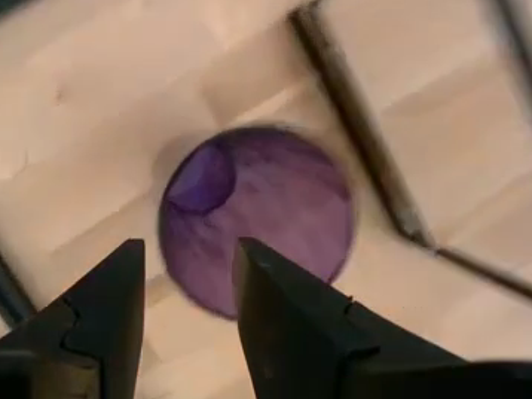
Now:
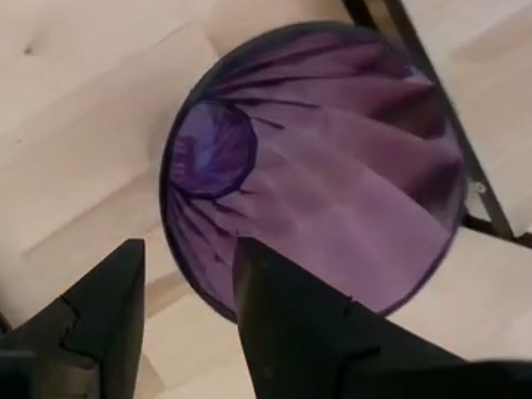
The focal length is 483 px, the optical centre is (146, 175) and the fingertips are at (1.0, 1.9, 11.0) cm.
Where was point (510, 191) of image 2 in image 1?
[435, 215]
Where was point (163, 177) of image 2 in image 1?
[164, 196]
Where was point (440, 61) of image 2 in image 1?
[381, 114]
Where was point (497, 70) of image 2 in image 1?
[425, 121]
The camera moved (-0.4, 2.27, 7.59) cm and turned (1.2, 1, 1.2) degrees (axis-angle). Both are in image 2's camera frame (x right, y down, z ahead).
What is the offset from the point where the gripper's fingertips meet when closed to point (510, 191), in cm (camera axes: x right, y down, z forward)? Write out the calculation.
Same point in image 1: (435, 215)
Lens distortion: small
Without the rotation = (435, 215) rotated by (-1.2, -1, -1.2) degrees = (425, 219)
Parallax in x = 425 - 510 = -85 px
Pixels from centre = 425 - 146 = 279 px
Depth = (focal length * move right - pixels from centre * move ahead) / parallax = (483 * (-0.4) - 279 * 7.59) / (-85) = (-193.2 - 2117.61) / (-85) = -2310.81 / (-85) = 27.2 cm
Right of the camera: about 20.8 cm
Down from the camera: about 0.9 cm
From the fingertips = (right, down, depth) - fingertips = (20.8, 0.9, 27.2) - (1.0, 1.9, 11.0) = (19.8, -1.0, 16.2) cm
Between the fingers? no
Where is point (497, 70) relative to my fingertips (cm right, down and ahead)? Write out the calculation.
Same point in image 1: (425, 121)
Lens distortion: small
Without the rotation = (425, 121) rotated by (-1.2, -1, -1.2) degrees = (412, 126)
Parallax in x = 412 - 497 = -85 px
Pixels from centre = 412 - 146 = 266 px
Depth = (focal length * move right - pixels from centre * move ahead) / parallax = (483 * (-0.4) - 266 * 7.59) / (-85) = (-193.2 - 2018.94) / (-85) = -2212.14 / (-85) = 26.0 cm
Right of the camera: about 19.1 cm
Down from the camera: about -5.7 cm
From the fingertips = (right, down, depth) - fingertips = (19.1, -5.7, 26.0) - (1.0, 1.9, 11.0) = (18.1, -7.6, 15.0) cm
Between the fingers? no
